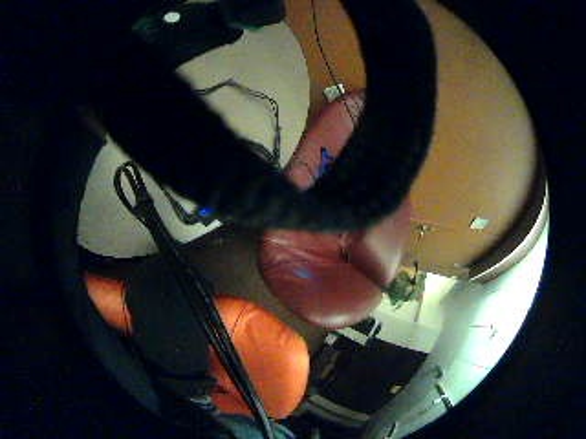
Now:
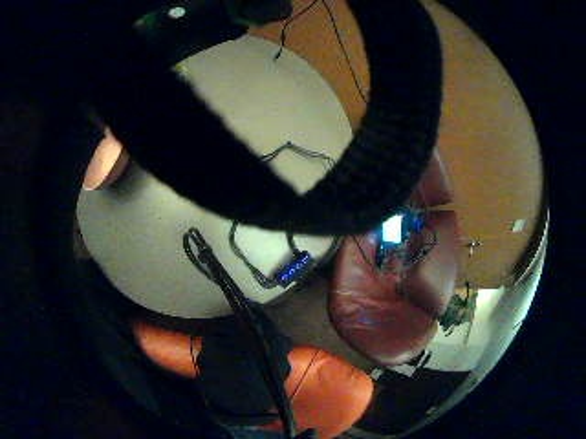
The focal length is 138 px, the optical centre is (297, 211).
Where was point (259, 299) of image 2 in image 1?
[179, 236]
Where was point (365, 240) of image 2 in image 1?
hidden
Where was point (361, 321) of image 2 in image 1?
[294, 273]
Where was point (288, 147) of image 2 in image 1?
[229, 84]
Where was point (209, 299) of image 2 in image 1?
[133, 237]
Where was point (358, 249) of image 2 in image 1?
hidden
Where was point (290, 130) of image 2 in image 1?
[234, 71]
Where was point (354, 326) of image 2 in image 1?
[285, 278]
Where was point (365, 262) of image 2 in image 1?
hidden
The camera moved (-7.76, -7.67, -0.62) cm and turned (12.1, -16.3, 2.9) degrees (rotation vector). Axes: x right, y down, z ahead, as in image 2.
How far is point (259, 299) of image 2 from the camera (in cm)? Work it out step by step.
Match in image 1: (179, 236)
Lens distortion: too large to triangulate
Estimated depth ≈ 25.7 cm
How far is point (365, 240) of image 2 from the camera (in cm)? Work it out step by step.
Match in image 1: hidden, so can't triangulate
Estimated depth ≈ 40.9 cm
